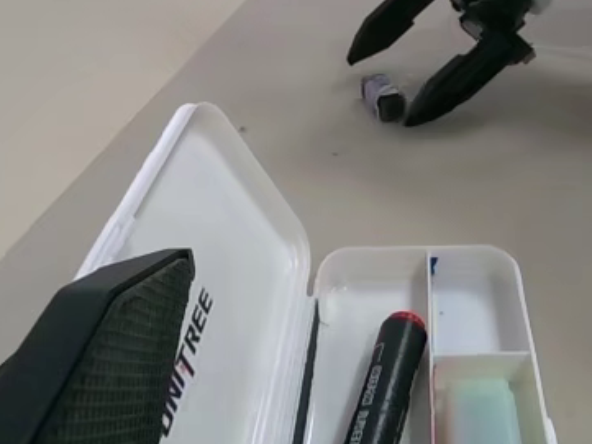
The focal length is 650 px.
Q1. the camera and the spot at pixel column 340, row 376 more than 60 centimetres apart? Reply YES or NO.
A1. NO.

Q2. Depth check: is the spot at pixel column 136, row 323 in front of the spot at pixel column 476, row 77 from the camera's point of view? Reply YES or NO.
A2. YES.

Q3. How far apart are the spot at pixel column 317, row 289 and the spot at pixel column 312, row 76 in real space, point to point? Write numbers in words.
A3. Twenty-three centimetres.

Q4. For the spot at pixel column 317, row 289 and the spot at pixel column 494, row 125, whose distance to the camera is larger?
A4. The spot at pixel column 494, row 125.

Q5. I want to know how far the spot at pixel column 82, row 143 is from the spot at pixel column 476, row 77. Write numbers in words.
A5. Twenty-five centimetres.

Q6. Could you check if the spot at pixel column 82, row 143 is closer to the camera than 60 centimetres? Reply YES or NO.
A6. YES.

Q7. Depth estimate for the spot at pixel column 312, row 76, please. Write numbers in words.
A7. Forty-six centimetres.

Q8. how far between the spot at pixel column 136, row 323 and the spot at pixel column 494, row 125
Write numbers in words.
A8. Thirty-three centimetres.

